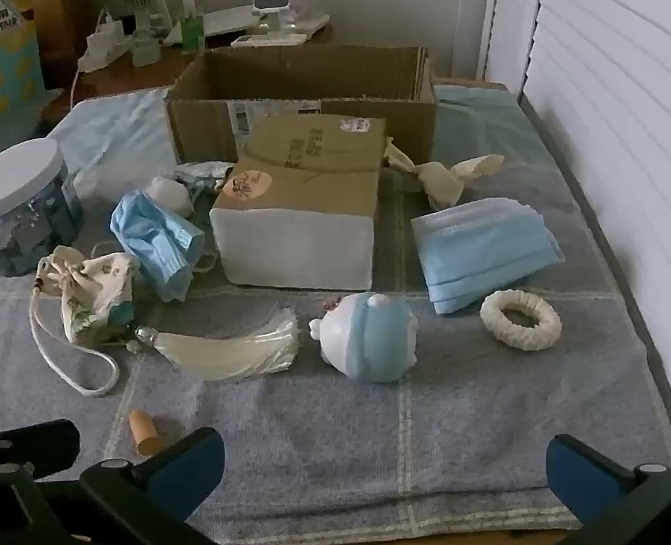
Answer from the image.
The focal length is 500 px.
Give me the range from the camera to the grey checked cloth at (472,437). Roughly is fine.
227 millimeters or so.
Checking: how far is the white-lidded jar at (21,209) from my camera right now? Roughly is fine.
Around 315 millimeters.
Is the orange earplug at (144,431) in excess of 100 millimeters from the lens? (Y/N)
Y
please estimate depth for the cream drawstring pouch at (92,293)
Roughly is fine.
Depth: 287 millimeters.
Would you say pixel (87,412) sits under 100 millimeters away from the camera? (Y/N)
N
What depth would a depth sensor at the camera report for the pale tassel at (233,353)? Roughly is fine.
I'd say 264 millimeters.
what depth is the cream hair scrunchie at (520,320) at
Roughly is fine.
Close to 281 millimeters.
